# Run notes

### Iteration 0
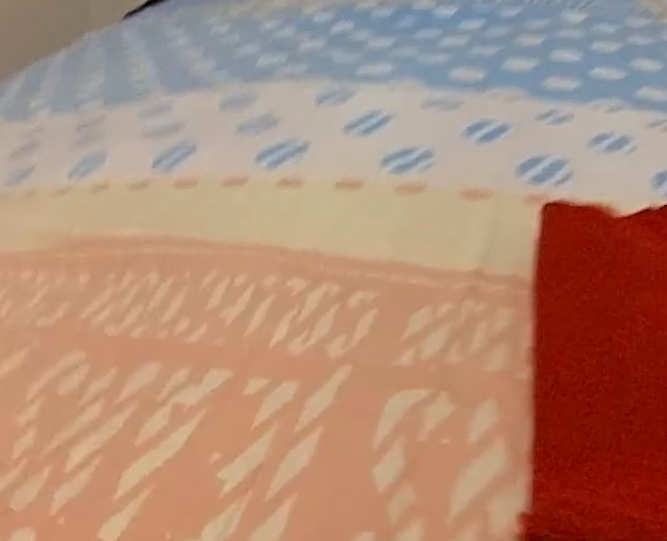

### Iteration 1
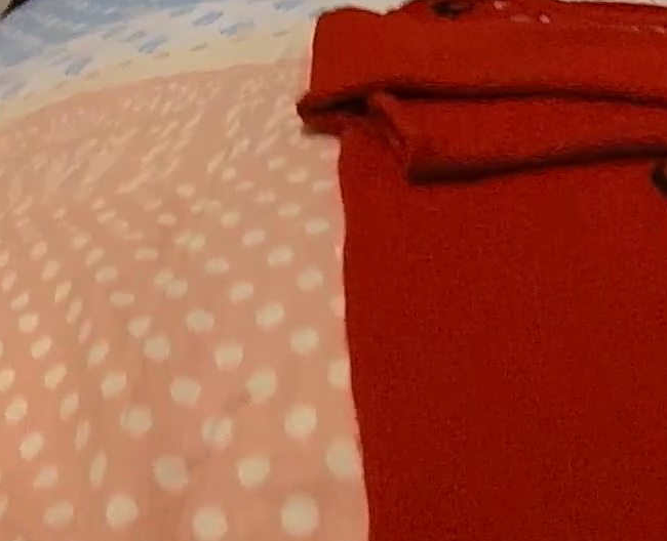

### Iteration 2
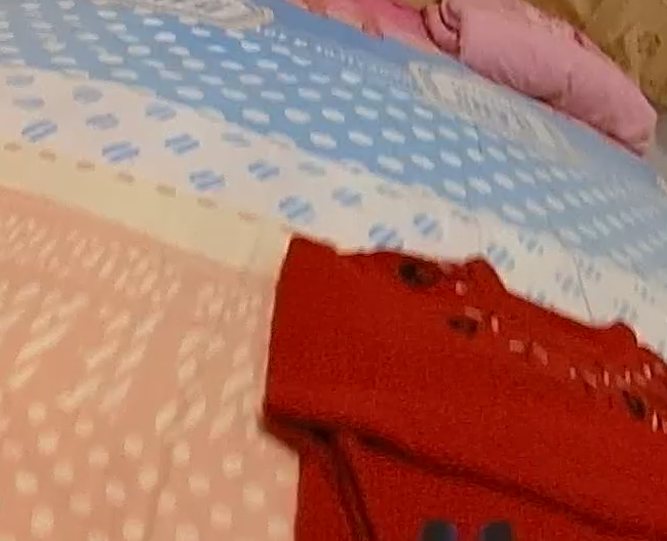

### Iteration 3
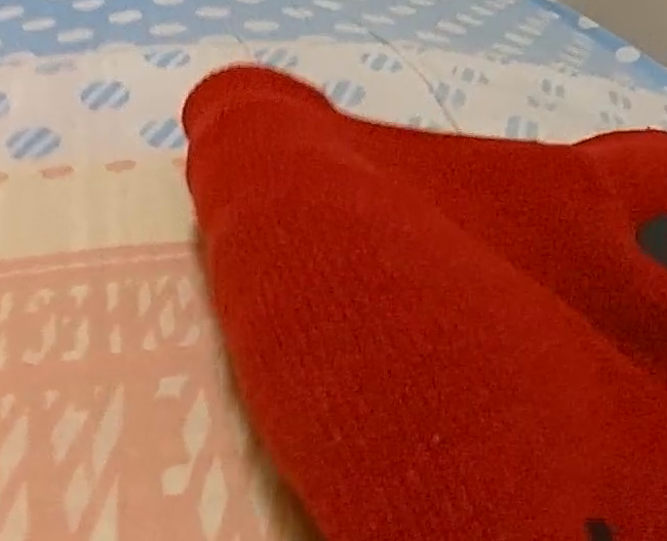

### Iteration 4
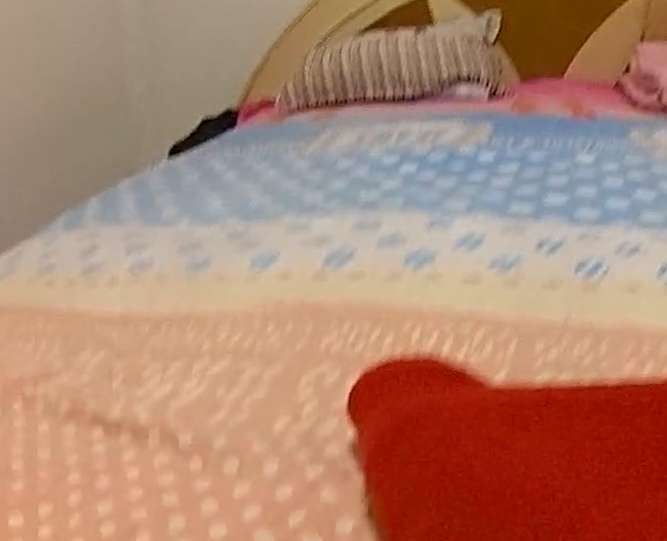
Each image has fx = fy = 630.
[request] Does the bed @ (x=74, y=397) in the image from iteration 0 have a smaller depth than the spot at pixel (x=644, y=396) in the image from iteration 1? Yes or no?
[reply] no
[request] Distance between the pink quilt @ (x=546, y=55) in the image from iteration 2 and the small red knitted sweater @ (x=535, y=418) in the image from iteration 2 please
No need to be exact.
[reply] about 1.18 m
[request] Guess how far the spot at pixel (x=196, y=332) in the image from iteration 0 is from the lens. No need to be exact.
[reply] about 0.24 m
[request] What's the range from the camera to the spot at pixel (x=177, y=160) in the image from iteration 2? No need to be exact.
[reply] about 0.49 m
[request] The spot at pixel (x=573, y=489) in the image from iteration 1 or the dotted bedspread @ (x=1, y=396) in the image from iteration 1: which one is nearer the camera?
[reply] the spot at pixel (x=573, y=489) in the image from iteration 1
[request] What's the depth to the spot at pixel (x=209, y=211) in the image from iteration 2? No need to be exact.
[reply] about 0.44 m
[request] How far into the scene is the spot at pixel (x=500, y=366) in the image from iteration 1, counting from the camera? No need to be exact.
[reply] about 0.16 m
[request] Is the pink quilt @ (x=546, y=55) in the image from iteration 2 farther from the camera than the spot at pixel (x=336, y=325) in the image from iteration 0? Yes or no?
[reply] yes
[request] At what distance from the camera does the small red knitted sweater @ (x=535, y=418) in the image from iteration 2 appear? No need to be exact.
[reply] about 0.35 m
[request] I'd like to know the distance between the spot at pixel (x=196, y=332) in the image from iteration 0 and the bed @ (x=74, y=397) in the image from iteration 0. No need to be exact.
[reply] about 0.06 m
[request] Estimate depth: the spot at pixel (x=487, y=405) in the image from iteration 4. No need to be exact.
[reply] about 0.26 m
